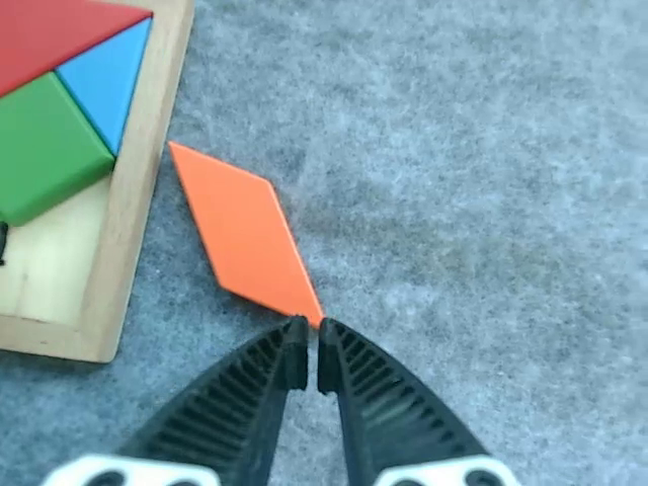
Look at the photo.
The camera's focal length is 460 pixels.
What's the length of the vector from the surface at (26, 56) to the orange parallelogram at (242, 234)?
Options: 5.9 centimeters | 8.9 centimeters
8.9 centimeters

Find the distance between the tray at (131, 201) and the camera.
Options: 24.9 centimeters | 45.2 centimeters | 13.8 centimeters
13.8 centimeters

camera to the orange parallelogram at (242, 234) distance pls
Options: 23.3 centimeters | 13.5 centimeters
13.5 centimeters

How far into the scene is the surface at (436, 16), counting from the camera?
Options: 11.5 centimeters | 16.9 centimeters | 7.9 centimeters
16.9 centimeters

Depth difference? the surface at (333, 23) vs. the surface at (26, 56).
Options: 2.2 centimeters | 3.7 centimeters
2.2 centimeters

